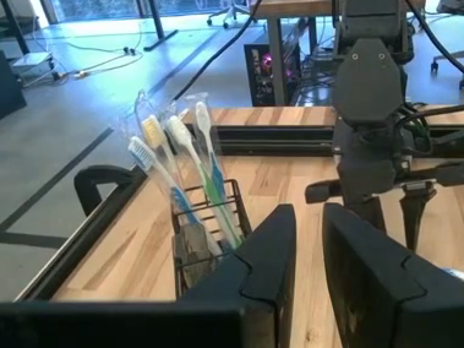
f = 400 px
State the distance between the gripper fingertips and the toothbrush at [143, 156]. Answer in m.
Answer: The toothbrush at [143, 156] is 0.283 m away.
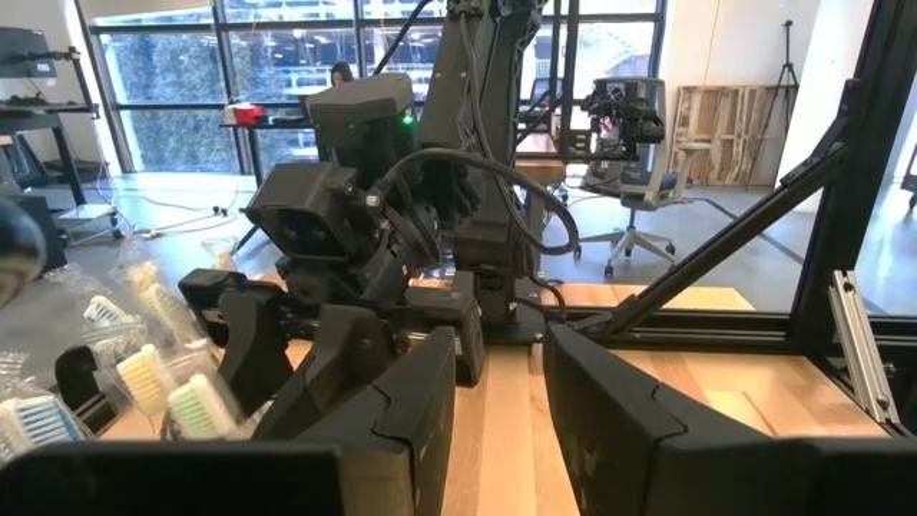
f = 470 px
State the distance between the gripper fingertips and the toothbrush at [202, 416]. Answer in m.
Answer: The toothbrush at [202, 416] is 0.138 m away.
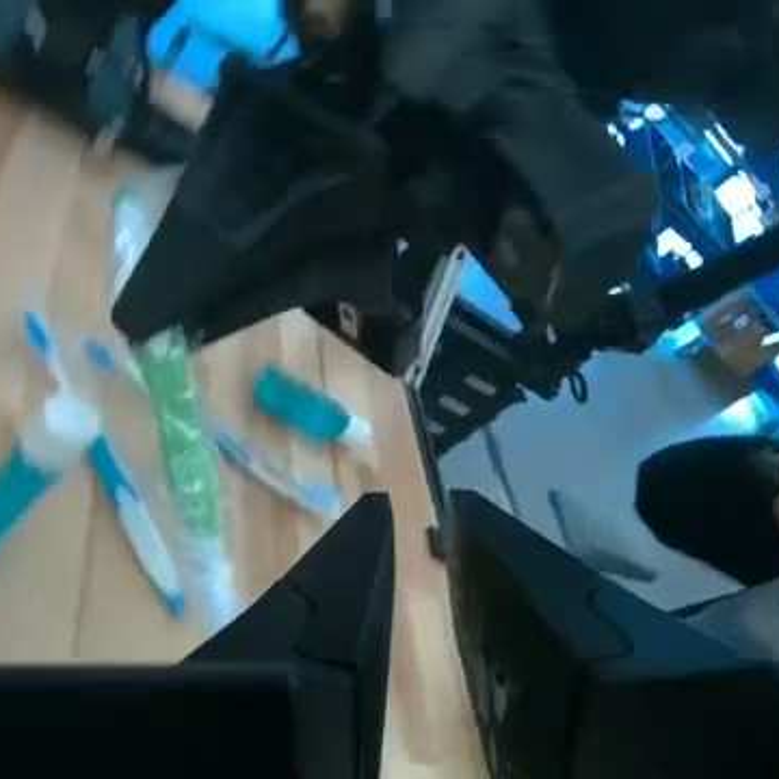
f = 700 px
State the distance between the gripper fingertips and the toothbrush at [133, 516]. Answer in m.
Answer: The toothbrush at [133, 516] is 0.278 m away.
